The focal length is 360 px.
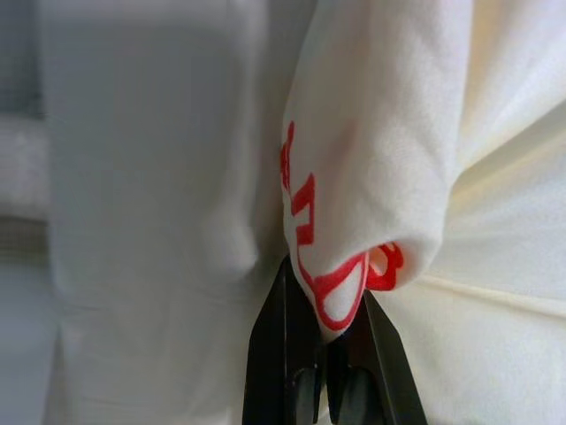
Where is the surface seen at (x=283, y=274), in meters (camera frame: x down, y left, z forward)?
(0.014, 0.000, 0.076)

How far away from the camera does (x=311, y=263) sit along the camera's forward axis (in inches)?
2.73

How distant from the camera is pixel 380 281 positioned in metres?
0.077

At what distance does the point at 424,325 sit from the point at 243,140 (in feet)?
0.218

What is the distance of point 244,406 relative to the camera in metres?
0.061

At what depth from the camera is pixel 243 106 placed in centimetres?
8.5

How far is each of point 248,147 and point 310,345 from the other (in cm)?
4.7

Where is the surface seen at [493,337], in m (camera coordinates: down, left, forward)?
(0.034, -0.056, 0.097)

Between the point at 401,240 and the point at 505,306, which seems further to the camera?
the point at 505,306

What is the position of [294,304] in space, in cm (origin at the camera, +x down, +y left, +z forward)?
(1.8, -0.2, 7.1)

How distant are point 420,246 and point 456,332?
0.045 metres

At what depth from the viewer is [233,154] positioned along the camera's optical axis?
88 millimetres

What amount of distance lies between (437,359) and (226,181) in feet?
0.235

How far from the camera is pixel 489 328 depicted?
97 mm

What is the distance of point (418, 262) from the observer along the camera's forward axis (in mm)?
71

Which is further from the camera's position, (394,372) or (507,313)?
(507,313)

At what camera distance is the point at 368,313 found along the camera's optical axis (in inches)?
2.76

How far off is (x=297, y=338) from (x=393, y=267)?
2.4cm

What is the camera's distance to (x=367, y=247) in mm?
63

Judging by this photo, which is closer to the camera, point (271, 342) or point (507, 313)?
point (271, 342)

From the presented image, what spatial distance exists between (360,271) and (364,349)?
0.014 metres
